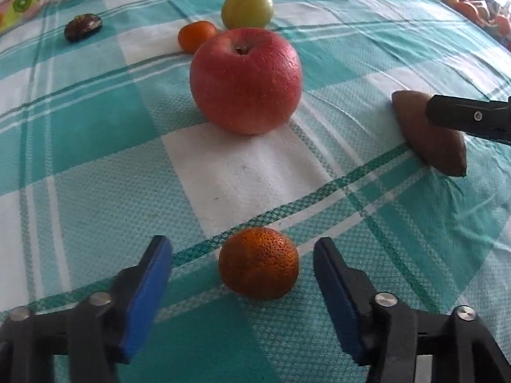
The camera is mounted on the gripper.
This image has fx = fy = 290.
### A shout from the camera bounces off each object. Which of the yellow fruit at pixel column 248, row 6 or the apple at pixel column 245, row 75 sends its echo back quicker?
the apple

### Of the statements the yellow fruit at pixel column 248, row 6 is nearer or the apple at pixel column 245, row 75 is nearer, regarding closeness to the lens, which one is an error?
the yellow fruit is nearer

